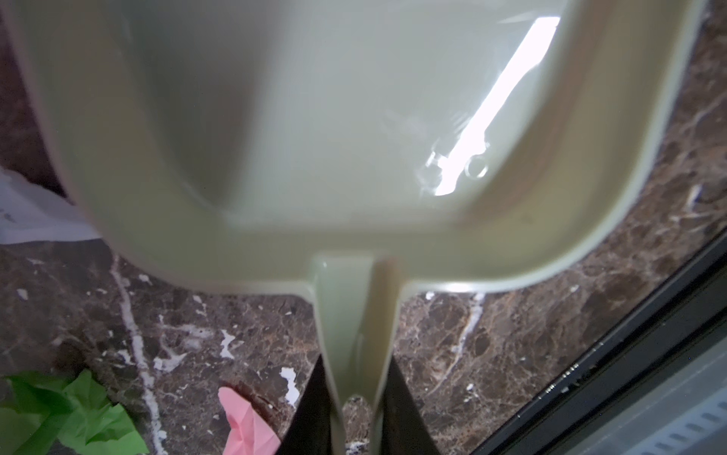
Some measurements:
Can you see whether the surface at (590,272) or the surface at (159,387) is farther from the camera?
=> The surface at (159,387).
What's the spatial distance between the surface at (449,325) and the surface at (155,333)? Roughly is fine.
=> Approx. 153 mm.
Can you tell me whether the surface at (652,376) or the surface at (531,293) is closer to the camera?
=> The surface at (531,293).
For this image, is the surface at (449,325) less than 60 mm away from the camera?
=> No.
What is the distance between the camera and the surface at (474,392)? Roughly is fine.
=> Approx. 154 mm.
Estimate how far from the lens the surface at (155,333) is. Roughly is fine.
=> Approx. 132 mm.
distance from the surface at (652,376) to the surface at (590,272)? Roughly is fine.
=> Approx. 94 mm.
